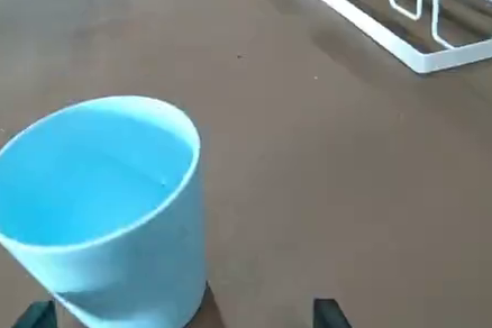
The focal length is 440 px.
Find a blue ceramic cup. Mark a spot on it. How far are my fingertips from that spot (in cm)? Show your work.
Where the fingertips would meet: pixel (188, 302), depth ~ 15.6 cm
Blue ceramic cup: pixel (90, 196), depth ~ 19.3 cm
Ahead = object depth - fingertip depth = 19.3 - 15.6 = 3.7 cm
Right of the fingertips ~ -4.6 cm
Down from the fingertips ~ -3.4 cm
Total distance = sqrt(ahead**2 + right**2 + down**2) = sqrt(3.7**2 + (-4.6)**2 + (-3.4)**2) = 6.8 cm
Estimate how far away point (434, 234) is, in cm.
20.4
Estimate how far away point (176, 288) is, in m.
0.16
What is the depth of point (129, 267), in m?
0.14
